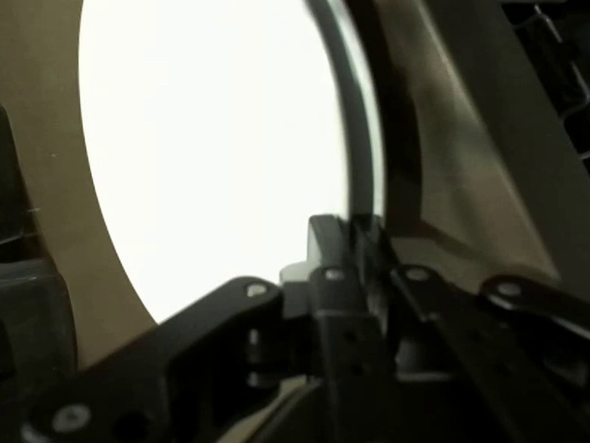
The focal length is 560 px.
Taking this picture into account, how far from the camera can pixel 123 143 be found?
0.268 m

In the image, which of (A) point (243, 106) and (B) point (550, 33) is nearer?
(A) point (243, 106)

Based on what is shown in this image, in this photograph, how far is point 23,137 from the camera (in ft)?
1.683

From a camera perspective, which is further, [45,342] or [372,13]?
[45,342]

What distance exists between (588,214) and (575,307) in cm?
6.1

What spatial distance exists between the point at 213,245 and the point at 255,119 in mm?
64

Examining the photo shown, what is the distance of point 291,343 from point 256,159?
0.321 ft

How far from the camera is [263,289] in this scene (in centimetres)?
12.2

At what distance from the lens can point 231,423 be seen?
0.385 ft

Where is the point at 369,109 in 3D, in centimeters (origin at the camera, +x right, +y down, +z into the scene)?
(2.1, -3.2, 16.1)

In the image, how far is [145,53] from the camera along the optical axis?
9.58 inches

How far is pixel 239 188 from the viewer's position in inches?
8.71

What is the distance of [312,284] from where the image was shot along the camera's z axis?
4.97 inches

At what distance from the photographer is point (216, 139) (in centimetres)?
22.5

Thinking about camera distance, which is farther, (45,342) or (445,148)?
(45,342)

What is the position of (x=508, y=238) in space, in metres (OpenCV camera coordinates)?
(0.058, 0.005, 0.158)

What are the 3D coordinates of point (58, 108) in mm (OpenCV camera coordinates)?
(-182, -87, 414)

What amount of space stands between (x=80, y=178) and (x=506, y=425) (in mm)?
390

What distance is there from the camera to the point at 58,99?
1.342 feet

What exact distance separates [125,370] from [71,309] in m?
0.465

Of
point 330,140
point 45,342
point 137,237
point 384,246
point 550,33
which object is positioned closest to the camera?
point 384,246

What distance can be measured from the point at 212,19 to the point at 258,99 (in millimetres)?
37

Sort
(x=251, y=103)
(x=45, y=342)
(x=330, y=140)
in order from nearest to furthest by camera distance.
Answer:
(x=330, y=140)
(x=251, y=103)
(x=45, y=342)
